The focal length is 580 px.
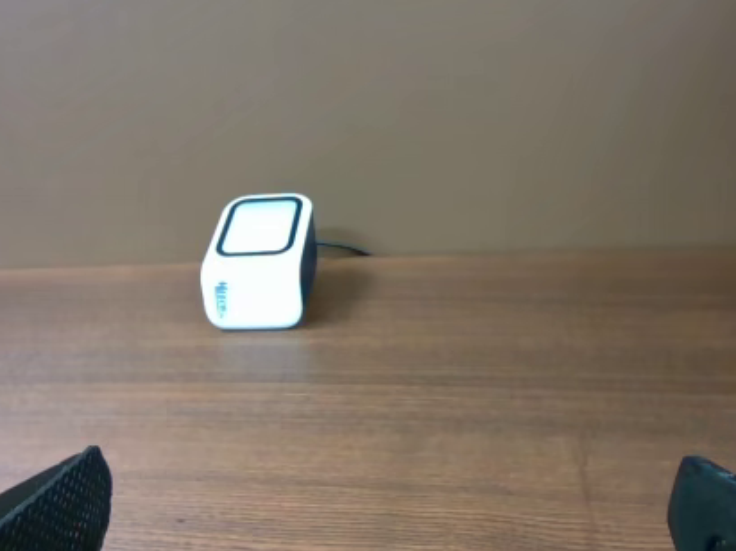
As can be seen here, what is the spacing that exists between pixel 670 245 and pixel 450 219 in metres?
0.230

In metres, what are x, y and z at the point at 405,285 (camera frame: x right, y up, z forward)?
(0.038, -0.010, 0.569)

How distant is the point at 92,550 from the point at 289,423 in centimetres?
31.5

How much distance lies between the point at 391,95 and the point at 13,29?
38.4 centimetres

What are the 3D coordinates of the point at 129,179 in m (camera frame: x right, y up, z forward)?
(-0.260, 0.105, 0.644)

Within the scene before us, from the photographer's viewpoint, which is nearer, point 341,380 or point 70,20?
point 341,380

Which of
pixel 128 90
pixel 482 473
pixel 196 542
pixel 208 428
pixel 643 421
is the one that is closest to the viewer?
pixel 196 542

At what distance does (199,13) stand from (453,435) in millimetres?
451

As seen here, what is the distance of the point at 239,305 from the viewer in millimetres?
508

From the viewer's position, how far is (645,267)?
553 millimetres

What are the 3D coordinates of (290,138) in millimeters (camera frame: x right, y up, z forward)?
(-78, 140, 597)

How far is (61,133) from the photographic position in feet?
2.070

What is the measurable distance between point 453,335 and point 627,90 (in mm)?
285

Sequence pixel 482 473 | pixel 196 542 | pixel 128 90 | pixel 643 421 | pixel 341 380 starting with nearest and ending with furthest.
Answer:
pixel 196 542 → pixel 482 473 → pixel 643 421 → pixel 341 380 → pixel 128 90

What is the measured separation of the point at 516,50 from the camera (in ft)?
1.733

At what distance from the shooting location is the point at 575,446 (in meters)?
0.352

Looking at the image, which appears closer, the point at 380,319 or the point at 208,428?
the point at 208,428

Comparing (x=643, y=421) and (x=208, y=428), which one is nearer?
(x=643, y=421)

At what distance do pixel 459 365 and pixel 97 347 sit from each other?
31.9 centimetres

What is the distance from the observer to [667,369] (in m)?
0.409

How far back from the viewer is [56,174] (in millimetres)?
654

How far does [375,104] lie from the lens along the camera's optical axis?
1.868ft

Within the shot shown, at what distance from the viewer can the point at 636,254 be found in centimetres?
57.9
